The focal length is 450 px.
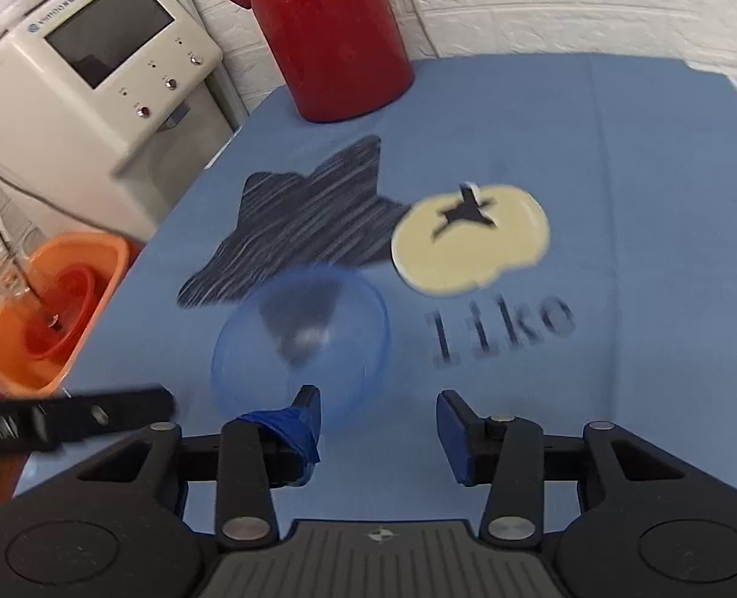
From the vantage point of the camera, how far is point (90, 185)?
50.1cm

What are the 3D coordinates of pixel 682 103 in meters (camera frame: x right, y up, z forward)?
(0.282, 0.175, 0.307)

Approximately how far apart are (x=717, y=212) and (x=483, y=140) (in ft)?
0.642

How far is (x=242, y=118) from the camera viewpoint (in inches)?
25.05

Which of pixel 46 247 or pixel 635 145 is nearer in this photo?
pixel 635 145

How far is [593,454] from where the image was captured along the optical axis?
75 mm

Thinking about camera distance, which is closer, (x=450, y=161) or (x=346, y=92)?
(x=450, y=161)

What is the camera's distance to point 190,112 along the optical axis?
1.867 feet

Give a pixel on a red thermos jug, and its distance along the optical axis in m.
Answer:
[323, 14], 0.364 m

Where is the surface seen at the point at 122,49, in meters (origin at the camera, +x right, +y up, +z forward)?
(-0.291, 0.288, 0.414)

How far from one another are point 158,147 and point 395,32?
13.31 inches

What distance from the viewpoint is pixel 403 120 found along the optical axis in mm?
402

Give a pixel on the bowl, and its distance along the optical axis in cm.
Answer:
[302,344], 28.0 cm

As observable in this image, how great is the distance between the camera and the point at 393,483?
0.211 metres

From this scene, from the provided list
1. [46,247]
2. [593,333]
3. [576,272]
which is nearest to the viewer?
[593,333]

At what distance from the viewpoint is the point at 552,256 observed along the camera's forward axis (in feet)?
0.852

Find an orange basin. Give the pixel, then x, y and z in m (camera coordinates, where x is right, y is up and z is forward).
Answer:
(7, 348), at (-0.609, -0.088, 0.580)

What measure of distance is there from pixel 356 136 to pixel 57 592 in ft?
1.376

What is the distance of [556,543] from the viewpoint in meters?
0.053

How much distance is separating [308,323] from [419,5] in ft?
1.244

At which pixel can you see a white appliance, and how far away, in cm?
[80,74], 37.7 cm
